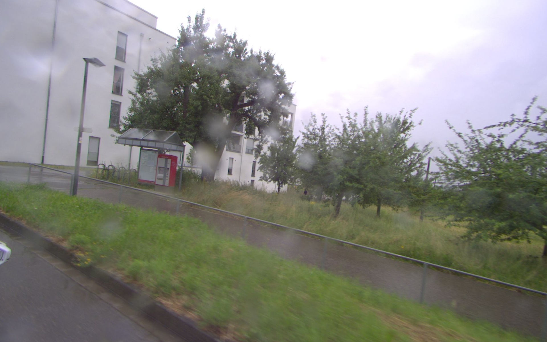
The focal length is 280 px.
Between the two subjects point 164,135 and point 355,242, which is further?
point 164,135

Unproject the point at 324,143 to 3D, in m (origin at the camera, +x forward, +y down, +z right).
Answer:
(14.81, -1.80, 2.59)

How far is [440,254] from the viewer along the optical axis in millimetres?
9854

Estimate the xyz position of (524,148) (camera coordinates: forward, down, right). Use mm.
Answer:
(11826, -1210, 10505)

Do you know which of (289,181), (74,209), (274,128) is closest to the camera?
(74,209)

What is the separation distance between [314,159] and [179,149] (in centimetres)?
690

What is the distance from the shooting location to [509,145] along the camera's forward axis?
12730mm

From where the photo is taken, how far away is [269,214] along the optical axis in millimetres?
11418

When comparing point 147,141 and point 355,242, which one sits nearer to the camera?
point 355,242

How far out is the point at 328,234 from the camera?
10480 mm

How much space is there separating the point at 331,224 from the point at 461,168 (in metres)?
7.12

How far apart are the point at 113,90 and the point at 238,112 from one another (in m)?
12.5

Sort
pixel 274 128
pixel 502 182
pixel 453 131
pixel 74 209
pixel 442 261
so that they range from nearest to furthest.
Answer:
pixel 74 209 < pixel 442 261 < pixel 502 182 < pixel 453 131 < pixel 274 128

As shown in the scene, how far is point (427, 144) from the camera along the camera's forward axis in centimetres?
2067

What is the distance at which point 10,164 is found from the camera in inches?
725

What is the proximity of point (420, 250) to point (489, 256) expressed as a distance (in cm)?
269

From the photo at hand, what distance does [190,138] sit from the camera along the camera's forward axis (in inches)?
564

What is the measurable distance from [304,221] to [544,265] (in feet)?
28.1

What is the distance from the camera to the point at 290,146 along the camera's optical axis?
2615 cm

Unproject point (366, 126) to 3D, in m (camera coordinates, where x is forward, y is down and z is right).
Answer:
(14.65, -2.59, 4.76)

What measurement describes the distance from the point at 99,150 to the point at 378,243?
79.7 feet

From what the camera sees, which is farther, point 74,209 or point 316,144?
point 316,144

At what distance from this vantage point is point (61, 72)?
860 inches
